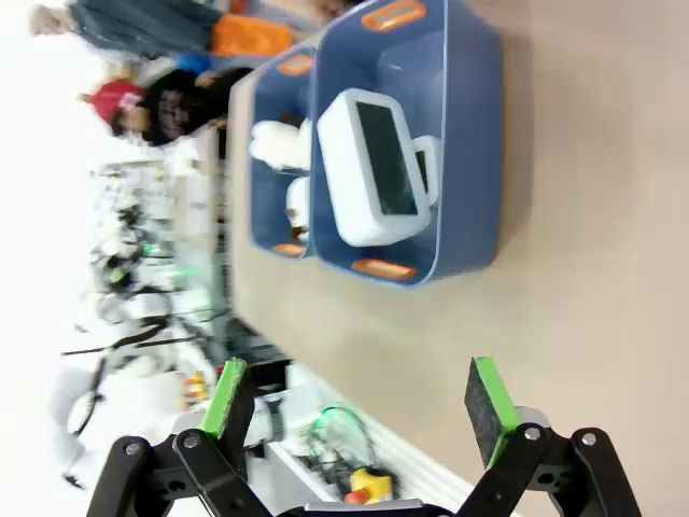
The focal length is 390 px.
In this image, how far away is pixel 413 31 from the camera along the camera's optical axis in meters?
0.383

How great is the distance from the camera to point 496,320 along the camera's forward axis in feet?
1.187

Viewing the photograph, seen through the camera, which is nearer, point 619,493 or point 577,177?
point 619,493

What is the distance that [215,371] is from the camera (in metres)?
1.958

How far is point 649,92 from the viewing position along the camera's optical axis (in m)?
0.213

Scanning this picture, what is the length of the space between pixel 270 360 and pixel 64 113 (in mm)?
4086

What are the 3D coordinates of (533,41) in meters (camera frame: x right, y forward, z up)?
(0.174, 0.290, 0.208)

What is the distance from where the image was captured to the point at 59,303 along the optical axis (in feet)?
12.748

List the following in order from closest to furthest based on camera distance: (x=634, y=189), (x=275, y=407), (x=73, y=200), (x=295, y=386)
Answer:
(x=634, y=189)
(x=275, y=407)
(x=295, y=386)
(x=73, y=200)

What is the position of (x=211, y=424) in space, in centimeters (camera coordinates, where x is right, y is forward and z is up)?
(-3.8, 10.1, -4.5)

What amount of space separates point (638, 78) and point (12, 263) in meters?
5.308

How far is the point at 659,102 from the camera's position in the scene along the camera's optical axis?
0.683ft

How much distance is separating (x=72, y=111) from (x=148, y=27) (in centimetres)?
356.0

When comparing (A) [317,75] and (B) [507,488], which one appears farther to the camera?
(A) [317,75]

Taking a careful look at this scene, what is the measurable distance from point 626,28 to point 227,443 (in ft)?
1.236

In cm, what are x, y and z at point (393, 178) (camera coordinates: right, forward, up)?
(4.1, 32.8, 7.5)

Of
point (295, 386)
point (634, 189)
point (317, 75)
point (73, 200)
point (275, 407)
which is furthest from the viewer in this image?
point (73, 200)

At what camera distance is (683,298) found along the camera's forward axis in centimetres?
21.0

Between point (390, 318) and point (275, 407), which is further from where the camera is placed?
point (275, 407)

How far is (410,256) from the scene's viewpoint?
1.471 ft

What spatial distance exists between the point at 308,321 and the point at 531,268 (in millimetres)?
437

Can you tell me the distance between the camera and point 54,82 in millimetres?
3483

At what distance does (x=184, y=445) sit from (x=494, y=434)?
0.089 meters
